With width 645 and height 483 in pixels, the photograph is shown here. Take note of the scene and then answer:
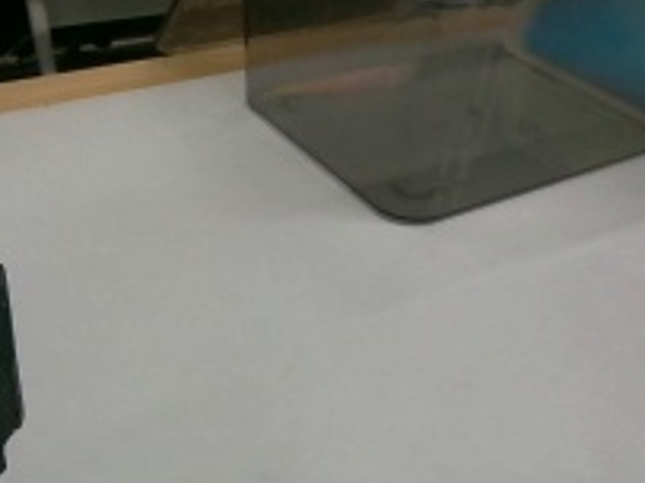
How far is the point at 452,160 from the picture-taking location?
299 millimetres

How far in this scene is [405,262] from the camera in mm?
290

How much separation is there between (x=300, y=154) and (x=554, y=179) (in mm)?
128

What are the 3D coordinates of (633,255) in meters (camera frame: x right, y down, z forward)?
(0.134, 0.006, 0.302)

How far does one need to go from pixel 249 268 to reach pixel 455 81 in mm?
111

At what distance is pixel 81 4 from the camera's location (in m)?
1.66

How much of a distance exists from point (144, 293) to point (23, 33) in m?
1.64

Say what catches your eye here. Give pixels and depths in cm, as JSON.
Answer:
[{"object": "box", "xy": [478, 93], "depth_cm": 28.6}]

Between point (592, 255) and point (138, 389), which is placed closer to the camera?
point (138, 389)

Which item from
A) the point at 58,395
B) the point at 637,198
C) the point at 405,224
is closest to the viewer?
the point at 58,395

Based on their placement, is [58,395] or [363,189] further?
[363,189]

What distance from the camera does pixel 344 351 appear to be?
24.5 centimetres

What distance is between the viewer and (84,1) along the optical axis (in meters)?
1.66

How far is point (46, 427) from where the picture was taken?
0.689ft

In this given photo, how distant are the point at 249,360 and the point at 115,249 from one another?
0.288 feet

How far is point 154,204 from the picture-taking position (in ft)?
1.04

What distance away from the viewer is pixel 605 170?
363 mm

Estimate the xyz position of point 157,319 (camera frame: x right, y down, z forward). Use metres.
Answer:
(-0.062, 0.029, 0.254)
